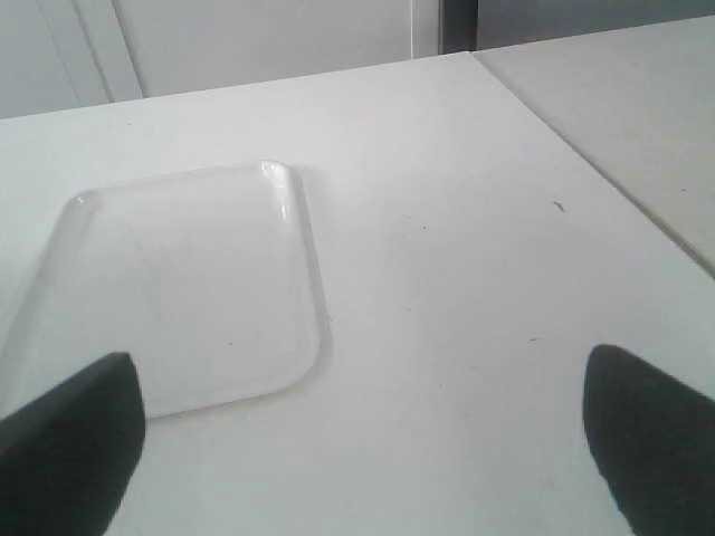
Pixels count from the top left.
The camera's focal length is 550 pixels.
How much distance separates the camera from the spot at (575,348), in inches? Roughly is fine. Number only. 12
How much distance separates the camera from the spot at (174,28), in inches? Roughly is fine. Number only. 38
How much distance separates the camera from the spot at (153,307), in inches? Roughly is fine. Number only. 15
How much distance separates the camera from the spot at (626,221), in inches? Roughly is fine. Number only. 16
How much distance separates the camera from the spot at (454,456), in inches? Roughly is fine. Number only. 11
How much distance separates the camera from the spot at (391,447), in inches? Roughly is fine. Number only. 11
